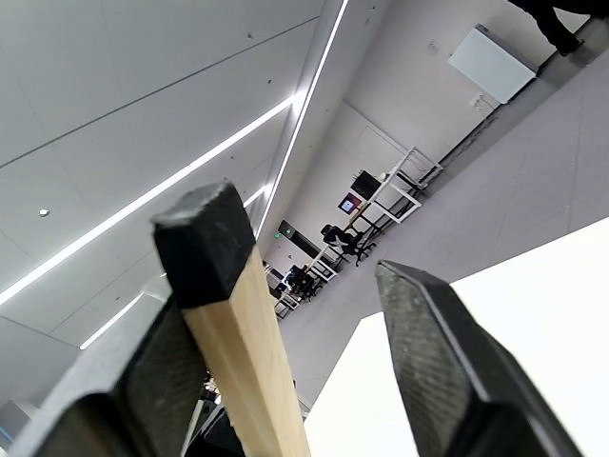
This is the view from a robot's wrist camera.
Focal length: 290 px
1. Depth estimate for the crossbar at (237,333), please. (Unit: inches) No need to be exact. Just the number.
3
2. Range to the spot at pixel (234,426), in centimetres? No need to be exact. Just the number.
9
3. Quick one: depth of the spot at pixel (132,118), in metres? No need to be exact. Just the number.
2.14
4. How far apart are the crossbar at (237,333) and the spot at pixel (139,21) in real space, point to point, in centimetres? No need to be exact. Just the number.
237
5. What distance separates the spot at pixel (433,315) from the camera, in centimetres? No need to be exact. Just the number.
6
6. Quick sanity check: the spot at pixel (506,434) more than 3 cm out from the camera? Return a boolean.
true
